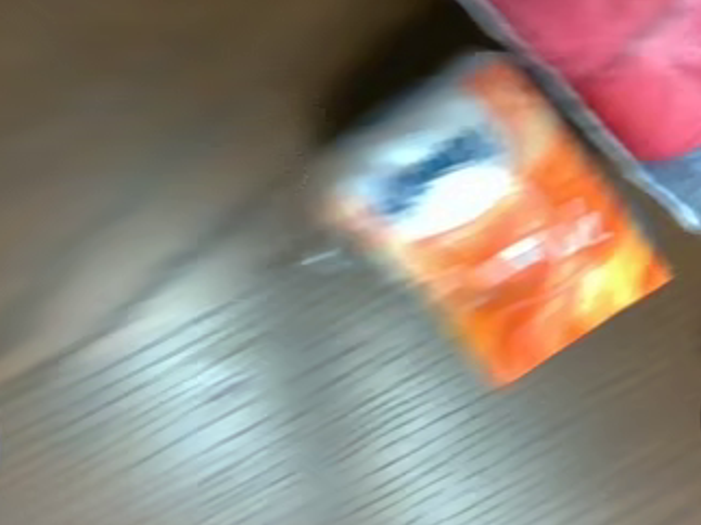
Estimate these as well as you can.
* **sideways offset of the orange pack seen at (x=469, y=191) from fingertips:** right 3.0 cm
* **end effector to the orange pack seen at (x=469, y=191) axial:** 6.7 cm
